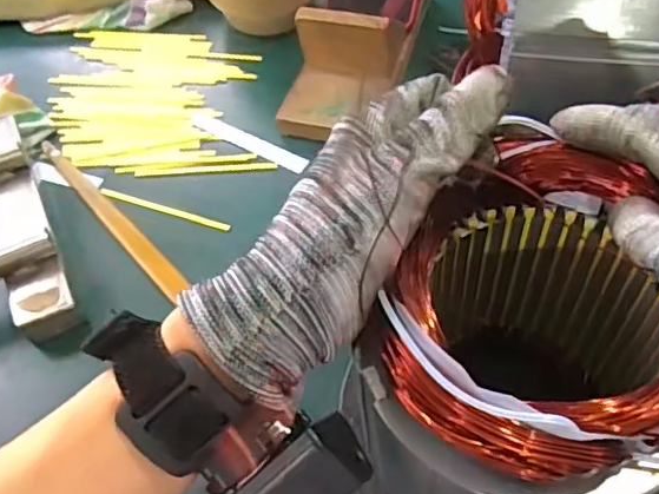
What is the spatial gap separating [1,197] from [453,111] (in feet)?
1.22

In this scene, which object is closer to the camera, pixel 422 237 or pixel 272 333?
pixel 272 333

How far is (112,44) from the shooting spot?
2.061 ft

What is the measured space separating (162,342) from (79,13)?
1.676 feet

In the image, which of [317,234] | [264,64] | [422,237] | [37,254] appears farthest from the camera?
[264,64]

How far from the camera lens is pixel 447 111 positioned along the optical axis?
0.24m

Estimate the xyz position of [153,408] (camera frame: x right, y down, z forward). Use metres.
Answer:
(-0.059, 0.055, 0.231)

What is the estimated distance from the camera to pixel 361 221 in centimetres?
23.2

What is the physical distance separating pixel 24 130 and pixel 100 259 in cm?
15.1

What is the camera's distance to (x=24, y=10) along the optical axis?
66.0cm

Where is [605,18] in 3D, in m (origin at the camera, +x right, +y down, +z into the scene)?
(0.170, -0.140, 0.407)

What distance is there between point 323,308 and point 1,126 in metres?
0.40

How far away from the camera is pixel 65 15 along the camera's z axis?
64.8 centimetres

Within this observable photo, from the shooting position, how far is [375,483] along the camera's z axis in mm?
363

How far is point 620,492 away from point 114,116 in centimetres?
48.0

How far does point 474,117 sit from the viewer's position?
0.795 feet

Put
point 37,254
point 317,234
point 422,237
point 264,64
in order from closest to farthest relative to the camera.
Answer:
1. point 317,234
2. point 422,237
3. point 37,254
4. point 264,64

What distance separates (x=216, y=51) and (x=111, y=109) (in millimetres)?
117

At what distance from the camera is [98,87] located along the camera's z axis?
1.960 ft

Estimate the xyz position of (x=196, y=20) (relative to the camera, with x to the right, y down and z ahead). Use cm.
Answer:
(-12.2, -20.9, 64.1)

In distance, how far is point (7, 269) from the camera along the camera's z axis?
451mm

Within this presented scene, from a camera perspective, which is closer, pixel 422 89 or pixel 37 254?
pixel 422 89

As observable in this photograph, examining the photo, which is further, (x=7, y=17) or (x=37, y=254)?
(x=7, y=17)
